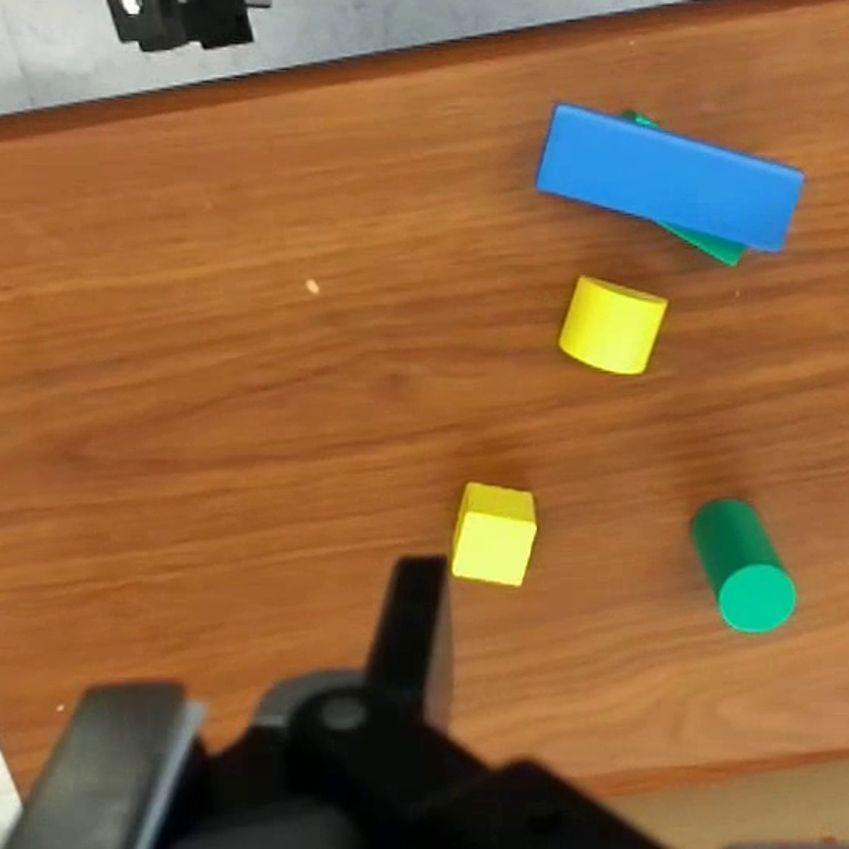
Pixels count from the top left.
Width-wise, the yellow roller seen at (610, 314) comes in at 35 mm.
